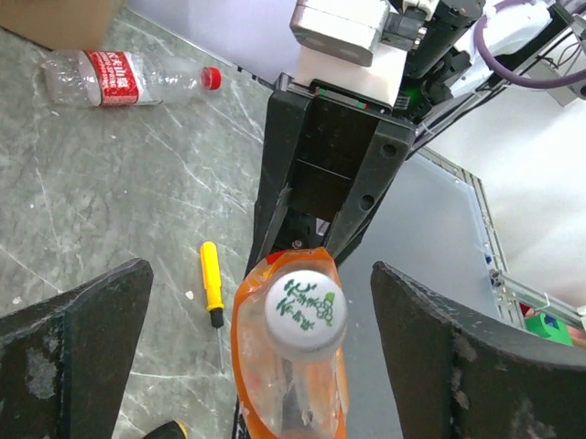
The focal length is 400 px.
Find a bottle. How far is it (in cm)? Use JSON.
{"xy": [94, 78], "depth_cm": 45.4}
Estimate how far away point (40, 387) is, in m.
0.078
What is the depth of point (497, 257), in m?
0.836
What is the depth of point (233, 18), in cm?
67.1
